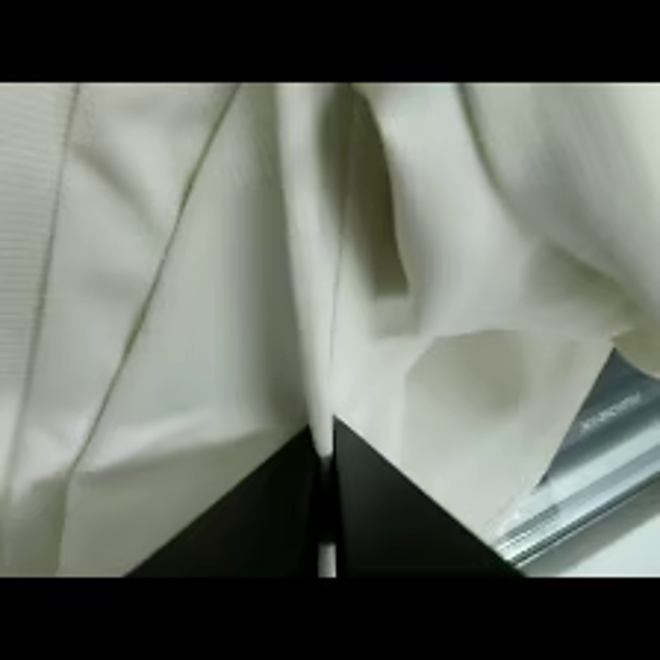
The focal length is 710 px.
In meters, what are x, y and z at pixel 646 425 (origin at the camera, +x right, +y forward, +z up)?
(0.140, 0.292, -0.035)

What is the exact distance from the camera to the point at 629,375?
0.27 metres

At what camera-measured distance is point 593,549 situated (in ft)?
0.99

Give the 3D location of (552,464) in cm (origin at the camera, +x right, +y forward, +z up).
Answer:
(9.5, 27.6, -4.8)

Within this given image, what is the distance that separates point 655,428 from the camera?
0.29 meters

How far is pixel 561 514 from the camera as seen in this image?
11.57 inches

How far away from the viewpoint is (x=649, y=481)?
31.2 centimetres

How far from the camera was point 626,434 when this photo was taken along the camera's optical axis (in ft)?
0.95

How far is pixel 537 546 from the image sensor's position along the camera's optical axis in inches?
11.67

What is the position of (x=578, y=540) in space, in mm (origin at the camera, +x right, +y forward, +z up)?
(116, 302, -85)

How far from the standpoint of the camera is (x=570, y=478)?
0.937 ft

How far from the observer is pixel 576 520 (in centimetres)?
30.0
